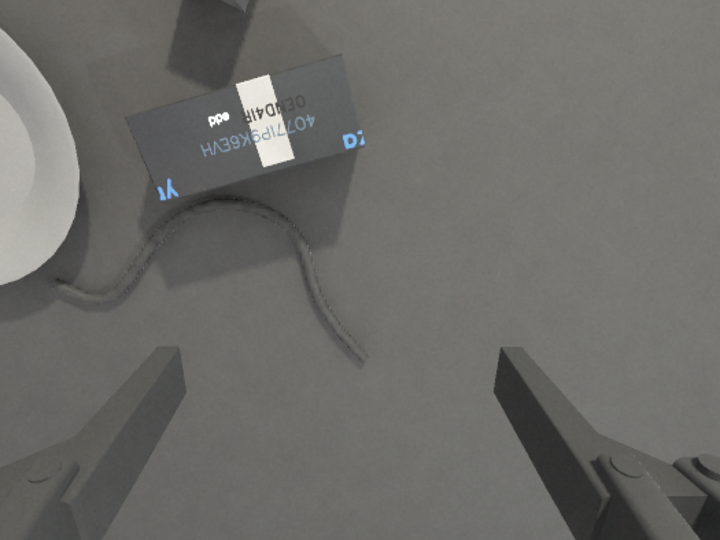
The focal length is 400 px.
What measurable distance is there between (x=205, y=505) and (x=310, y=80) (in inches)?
12.19

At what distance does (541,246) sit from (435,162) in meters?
0.085

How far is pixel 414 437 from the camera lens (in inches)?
11.68

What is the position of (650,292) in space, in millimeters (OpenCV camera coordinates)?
(189, 14, 266)

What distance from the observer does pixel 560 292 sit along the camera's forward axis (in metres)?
0.262

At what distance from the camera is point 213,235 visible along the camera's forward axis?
0.772 feet

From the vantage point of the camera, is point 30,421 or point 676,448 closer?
point 30,421

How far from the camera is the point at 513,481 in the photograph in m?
0.317

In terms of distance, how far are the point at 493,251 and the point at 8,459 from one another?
36.3 centimetres

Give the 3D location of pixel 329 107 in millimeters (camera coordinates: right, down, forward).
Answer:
(-13, -71, 176)

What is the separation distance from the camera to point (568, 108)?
0.733 ft

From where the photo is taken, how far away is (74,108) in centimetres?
20.8

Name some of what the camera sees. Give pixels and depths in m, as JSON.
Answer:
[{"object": "plate", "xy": [18, 137], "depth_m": 0.207}, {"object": "box", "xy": [248, 129], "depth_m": 0.177}]

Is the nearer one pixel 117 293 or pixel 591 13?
pixel 591 13

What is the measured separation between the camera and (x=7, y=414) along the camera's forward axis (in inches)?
10.61

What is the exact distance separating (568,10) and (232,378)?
11.36 inches

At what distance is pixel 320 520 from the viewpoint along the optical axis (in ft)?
1.049
